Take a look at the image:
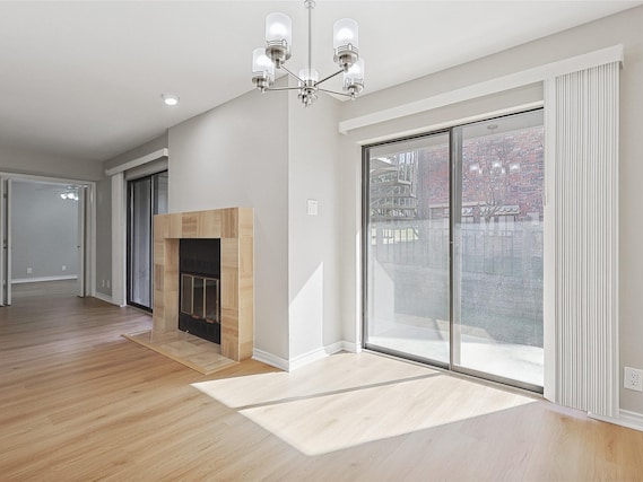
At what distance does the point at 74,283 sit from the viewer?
8652mm

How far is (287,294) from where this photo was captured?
3053 mm

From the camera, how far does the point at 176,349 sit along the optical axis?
11.5ft

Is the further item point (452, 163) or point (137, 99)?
point (137, 99)

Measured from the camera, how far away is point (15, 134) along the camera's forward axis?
15.7 feet

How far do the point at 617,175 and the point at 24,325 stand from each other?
20.7 ft

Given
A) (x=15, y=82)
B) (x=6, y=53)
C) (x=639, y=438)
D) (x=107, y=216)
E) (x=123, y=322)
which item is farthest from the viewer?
(x=107, y=216)

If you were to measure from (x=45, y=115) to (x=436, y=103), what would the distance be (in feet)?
14.1

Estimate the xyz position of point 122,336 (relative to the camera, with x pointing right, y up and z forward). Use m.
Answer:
(-2.28, -1.10, 4.03)

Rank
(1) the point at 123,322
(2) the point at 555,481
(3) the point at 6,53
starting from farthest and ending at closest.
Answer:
1. (1) the point at 123,322
2. (3) the point at 6,53
3. (2) the point at 555,481

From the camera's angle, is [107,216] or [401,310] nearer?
[401,310]

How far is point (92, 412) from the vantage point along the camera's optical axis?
7.58 ft

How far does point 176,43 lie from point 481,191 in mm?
2556

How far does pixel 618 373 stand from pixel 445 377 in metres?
1.12

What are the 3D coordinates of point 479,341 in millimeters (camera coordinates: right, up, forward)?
(1278, -812, 2824)

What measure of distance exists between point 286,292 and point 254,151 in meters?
1.36

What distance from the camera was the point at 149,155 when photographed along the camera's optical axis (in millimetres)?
4938

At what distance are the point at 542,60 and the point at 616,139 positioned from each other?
75 centimetres

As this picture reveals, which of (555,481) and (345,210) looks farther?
(345,210)

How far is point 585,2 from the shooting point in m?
2.05

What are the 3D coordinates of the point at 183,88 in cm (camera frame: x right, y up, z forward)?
(-130, 144, 331)

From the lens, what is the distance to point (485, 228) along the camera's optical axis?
2765 mm

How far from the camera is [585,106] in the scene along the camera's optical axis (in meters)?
2.19
